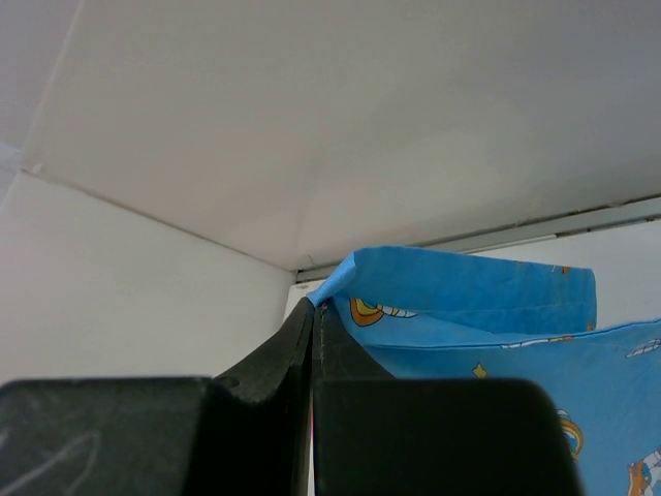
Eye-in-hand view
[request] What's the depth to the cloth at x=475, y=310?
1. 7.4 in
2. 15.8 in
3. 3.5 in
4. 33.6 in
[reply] 1
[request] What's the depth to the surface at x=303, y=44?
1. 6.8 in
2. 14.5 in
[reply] 2
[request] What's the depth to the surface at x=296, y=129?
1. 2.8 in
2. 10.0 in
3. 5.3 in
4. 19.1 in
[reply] 4
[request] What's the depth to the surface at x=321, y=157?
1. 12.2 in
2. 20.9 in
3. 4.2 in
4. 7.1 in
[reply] 2
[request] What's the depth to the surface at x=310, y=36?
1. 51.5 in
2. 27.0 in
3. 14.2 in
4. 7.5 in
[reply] 3
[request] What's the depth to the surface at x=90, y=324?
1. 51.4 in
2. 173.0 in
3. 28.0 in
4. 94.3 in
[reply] 3
